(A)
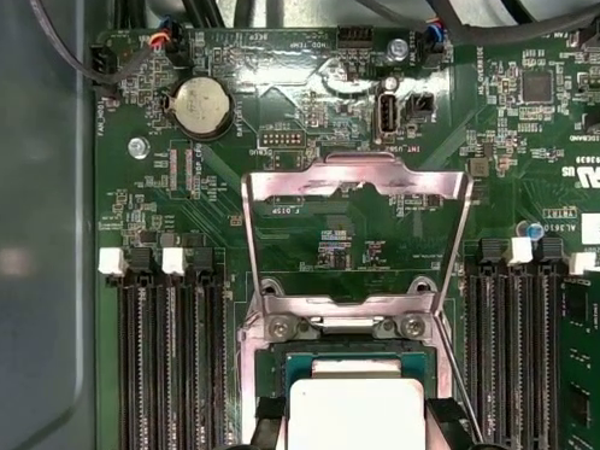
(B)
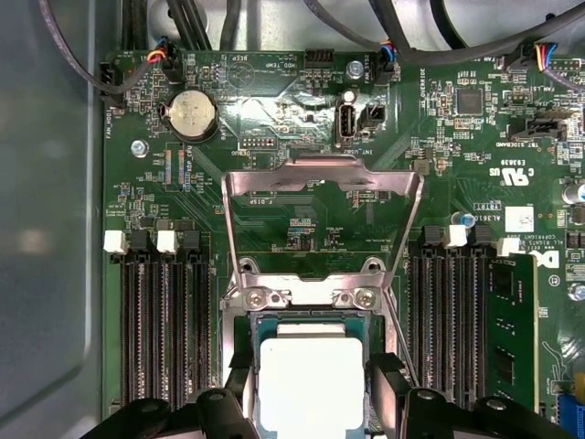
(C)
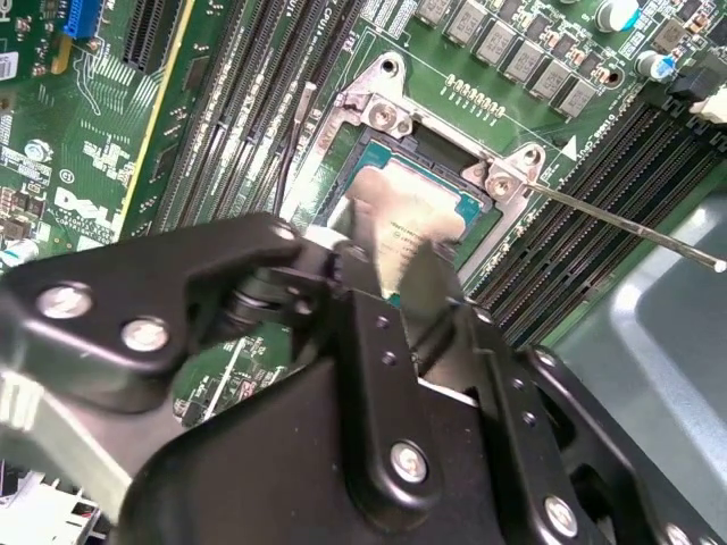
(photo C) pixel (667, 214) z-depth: 15.7 centimeters.
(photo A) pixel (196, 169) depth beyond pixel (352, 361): 2.7 centimeters.
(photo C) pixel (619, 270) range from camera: 17.3 centimeters.
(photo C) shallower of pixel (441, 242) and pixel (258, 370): Pixel (441, 242).
